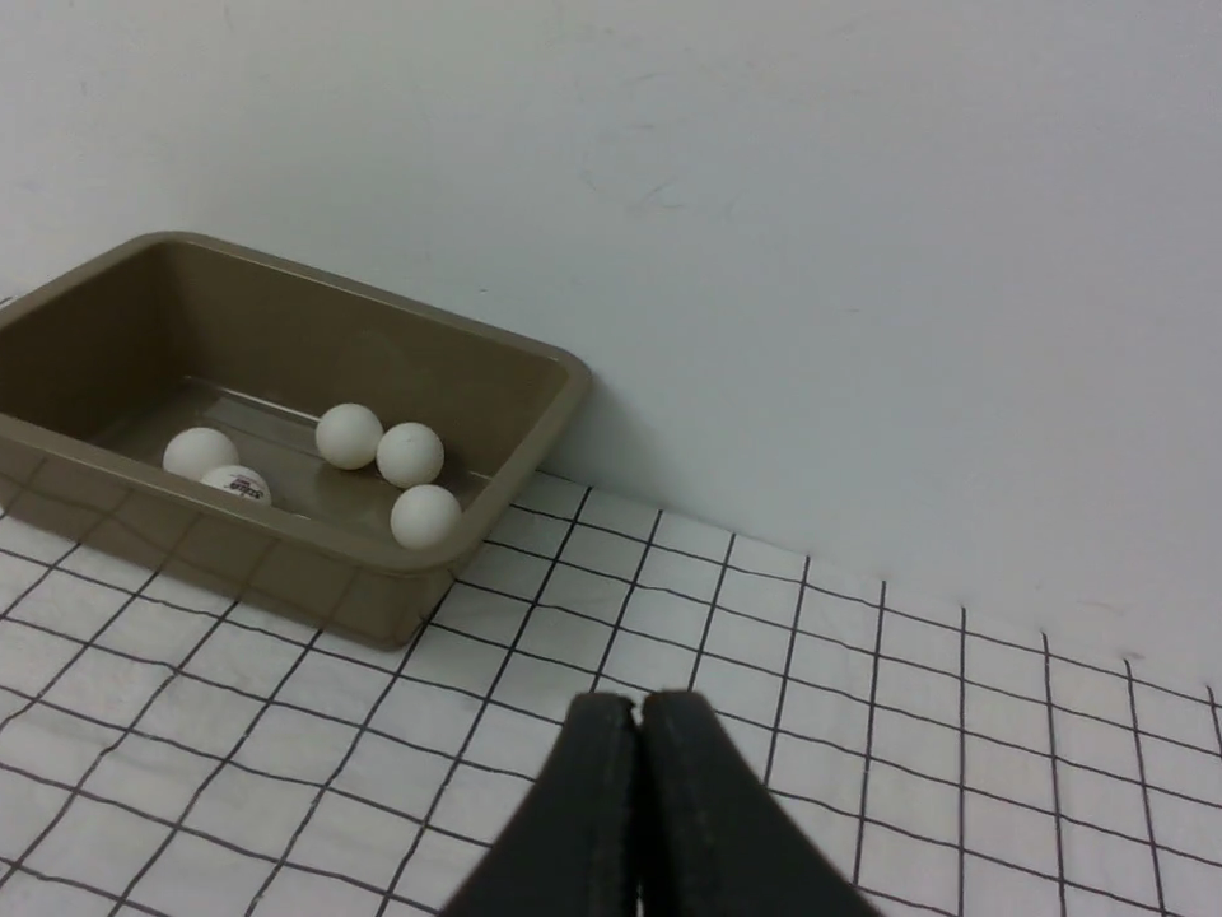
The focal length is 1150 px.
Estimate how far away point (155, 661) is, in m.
0.570
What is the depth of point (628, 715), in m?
0.109
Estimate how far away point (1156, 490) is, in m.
0.627
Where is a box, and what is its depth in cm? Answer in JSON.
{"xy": [194, 333], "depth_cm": 75.4}
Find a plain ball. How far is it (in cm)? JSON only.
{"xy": [407, 450], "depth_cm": 68.9}
